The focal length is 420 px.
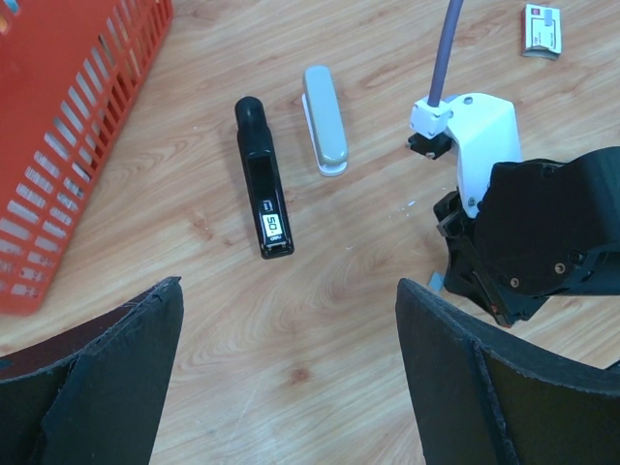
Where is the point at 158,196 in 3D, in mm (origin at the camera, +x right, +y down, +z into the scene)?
(-156, -37, 423)

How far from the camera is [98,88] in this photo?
0.38 m

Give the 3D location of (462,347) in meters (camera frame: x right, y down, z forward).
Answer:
(0.033, 0.025, 0.092)

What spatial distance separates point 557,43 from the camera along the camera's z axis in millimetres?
482

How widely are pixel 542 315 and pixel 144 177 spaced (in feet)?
1.34

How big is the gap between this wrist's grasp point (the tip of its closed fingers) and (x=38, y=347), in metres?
0.08

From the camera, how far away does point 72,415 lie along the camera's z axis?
7.1 centimetres

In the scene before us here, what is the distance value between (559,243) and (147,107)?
16.98 inches

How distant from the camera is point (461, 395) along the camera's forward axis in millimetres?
93

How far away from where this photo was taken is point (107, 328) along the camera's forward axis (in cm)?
9.3

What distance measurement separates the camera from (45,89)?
0.998ft

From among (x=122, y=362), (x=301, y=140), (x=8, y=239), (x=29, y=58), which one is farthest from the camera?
(x=301, y=140)

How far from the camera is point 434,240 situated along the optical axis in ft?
1.35

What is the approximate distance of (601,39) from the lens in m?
0.50

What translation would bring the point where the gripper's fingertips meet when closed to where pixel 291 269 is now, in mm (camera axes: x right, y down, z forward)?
(-11, 17, 249)

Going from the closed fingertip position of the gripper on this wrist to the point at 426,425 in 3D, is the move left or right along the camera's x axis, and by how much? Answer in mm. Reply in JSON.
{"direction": "right", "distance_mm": 40}

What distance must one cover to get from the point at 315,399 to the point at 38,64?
337 millimetres

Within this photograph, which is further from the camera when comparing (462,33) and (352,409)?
(462,33)

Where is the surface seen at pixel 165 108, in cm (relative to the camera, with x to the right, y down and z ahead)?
(-16.2, -13.8, 46.0)

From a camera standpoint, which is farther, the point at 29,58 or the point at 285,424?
the point at 285,424

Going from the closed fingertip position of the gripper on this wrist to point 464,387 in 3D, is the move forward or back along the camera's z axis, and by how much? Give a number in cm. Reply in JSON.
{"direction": "back", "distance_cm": 5.8}

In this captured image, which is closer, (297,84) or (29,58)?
(29,58)

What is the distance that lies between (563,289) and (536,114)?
359mm

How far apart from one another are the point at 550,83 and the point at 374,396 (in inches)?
15.45

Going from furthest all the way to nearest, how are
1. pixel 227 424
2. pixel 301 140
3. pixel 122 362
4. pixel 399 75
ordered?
1. pixel 399 75
2. pixel 301 140
3. pixel 227 424
4. pixel 122 362

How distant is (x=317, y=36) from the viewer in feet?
1.64
